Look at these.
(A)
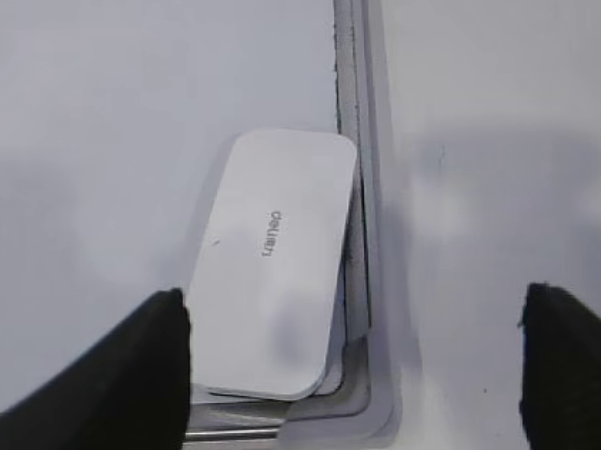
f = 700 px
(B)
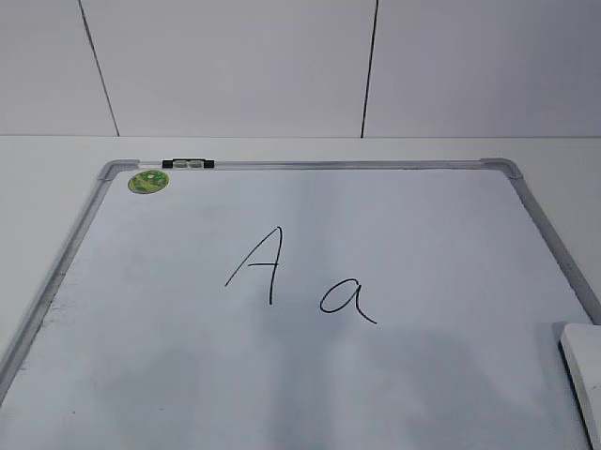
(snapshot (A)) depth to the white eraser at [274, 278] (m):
0.29
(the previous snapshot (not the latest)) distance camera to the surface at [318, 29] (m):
0.41
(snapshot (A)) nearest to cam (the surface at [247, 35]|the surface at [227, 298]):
surface at [227, 298]
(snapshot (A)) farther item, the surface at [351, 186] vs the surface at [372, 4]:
surface at [372, 4]
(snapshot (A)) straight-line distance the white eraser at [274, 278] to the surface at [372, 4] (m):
0.22
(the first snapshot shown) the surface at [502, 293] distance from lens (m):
0.32
